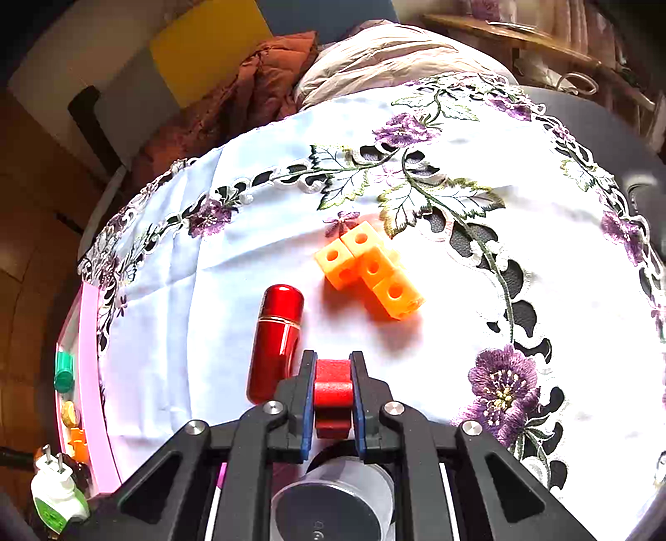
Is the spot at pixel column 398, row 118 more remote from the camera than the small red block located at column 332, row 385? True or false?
true
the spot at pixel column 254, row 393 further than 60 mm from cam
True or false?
true
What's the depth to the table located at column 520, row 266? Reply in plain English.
129 mm.
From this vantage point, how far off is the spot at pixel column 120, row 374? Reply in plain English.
About 192 mm from the camera.
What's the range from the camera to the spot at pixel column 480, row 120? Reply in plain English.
About 185 mm.
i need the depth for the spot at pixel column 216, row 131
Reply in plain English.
About 447 mm.
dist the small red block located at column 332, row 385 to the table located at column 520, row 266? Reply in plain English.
Estimated: 134 mm.
